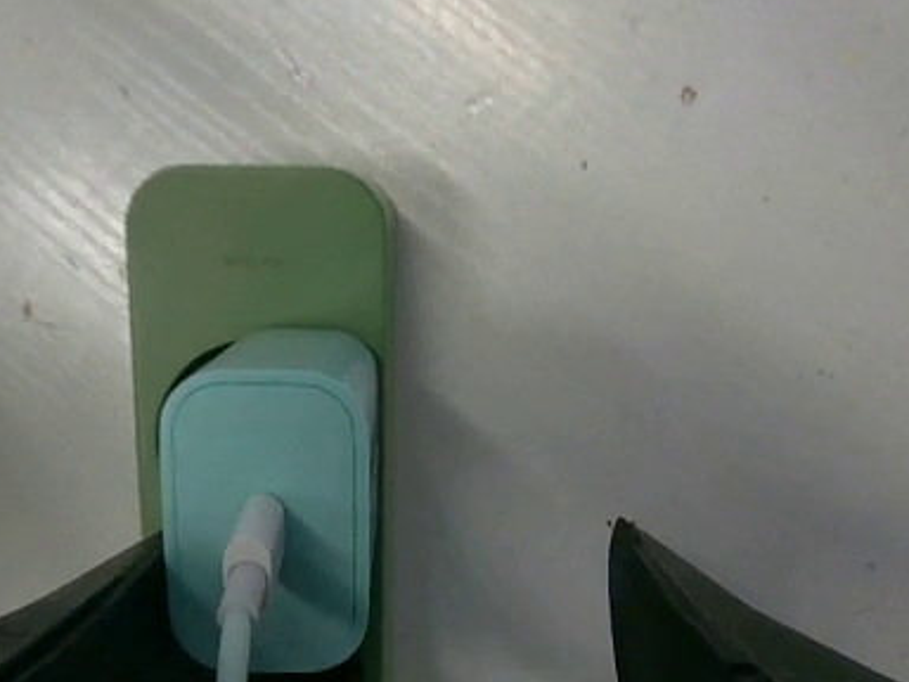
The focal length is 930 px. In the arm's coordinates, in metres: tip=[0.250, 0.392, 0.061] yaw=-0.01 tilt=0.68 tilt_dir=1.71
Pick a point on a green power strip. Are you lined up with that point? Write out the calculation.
Green power strip: pixel (240, 252)
Spot straight below the gripper: (402, 546)
Offset right in the image ≈ -0.029 m
Offset up in the image ≈ 0.047 m
Image right, in the arm's axes = (cos(yaw), sin(yaw)) = (cos(-0.01), sin(-0.01)) = (1.000, -0.010)
Image up, in the arm's axes = (-sin(yaw), cos(yaw)) = (0.010, 1.000)
Move = offset right × image right + offset up × image up = -0.029 × (1.000, -0.010) + 0.047 × (0.010, 1.000) = (-0.029, 0.047) m
Target = tip + move = (0.250, 0.392) + (-0.029, 0.047) = (0.221, 0.439) m
Distance to move = √((-0.029)² + 0.047²) = 0.055 m
Lined up (within 0.02 m)? 0.055 ≥ 0.02, so no
